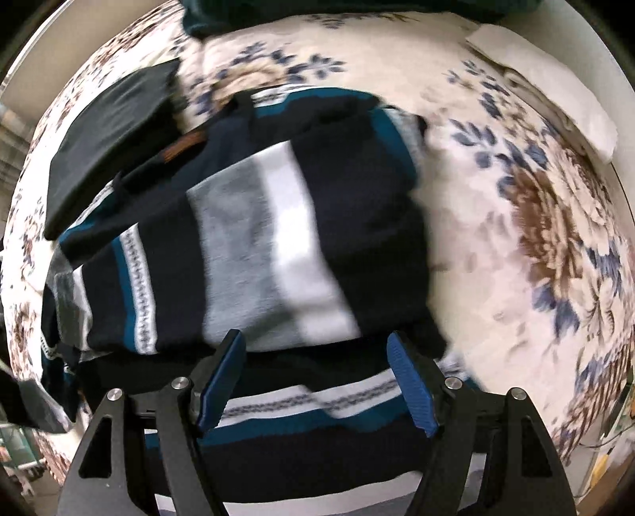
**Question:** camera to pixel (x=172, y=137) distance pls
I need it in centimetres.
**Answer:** 23.5 centimetres.

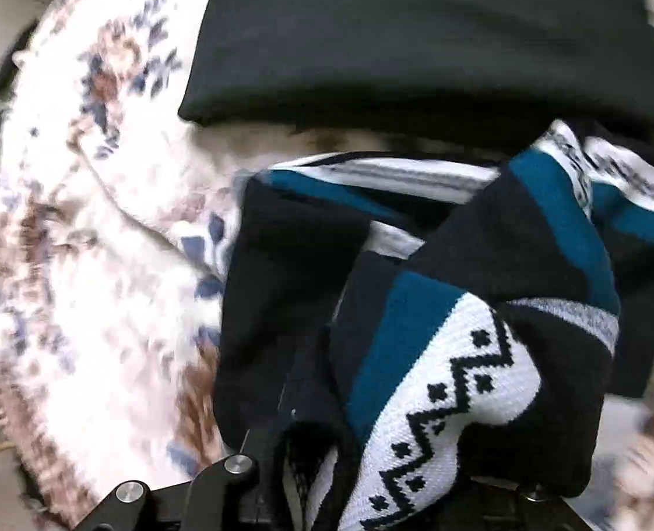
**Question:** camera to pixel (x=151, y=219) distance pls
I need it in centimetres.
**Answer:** 28.0 centimetres.

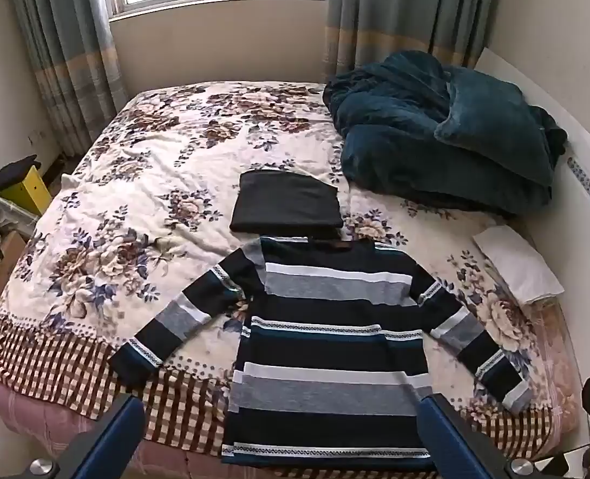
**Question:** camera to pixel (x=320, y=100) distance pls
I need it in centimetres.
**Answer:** 155.7 centimetres.

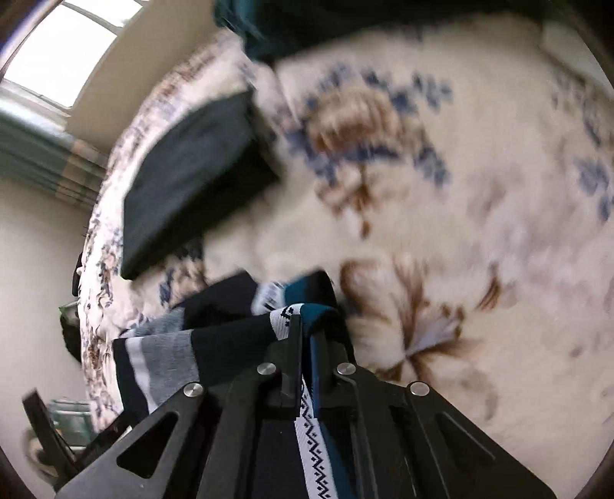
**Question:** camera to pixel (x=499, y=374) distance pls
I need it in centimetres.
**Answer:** 12.3 centimetres.

